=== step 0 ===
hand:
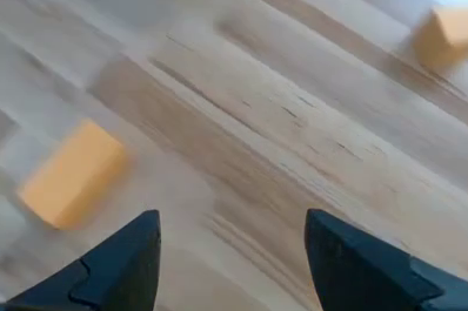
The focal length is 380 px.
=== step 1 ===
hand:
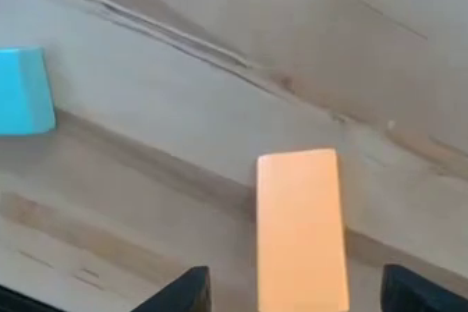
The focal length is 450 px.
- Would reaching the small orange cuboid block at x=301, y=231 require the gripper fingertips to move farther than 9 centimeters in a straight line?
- nope
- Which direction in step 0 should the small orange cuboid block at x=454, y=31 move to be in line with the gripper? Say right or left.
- left
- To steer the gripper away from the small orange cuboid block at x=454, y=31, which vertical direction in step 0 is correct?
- down
